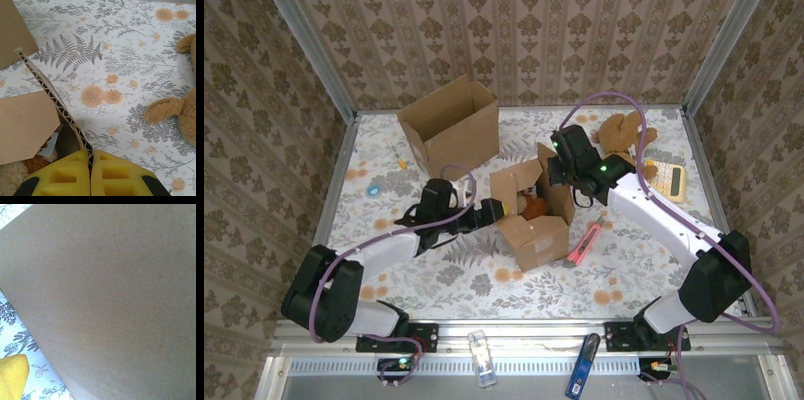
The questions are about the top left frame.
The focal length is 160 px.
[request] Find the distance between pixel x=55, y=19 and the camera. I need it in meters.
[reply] Pixel x=55, y=19 sits about 0.388 m away.
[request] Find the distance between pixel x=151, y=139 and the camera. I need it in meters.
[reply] Pixel x=151, y=139 sits about 0.297 m away.
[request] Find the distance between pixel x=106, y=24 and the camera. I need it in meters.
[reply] Pixel x=106, y=24 sits about 0.382 m away.
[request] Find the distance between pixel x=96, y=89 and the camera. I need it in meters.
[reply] Pixel x=96, y=89 sits about 0.328 m away.
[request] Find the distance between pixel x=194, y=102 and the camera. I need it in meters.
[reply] Pixel x=194, y=102 sits about 0.250 m away.
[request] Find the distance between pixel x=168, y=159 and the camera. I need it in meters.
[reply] Pixel x=168, y=159 sits about 0.286 m away.
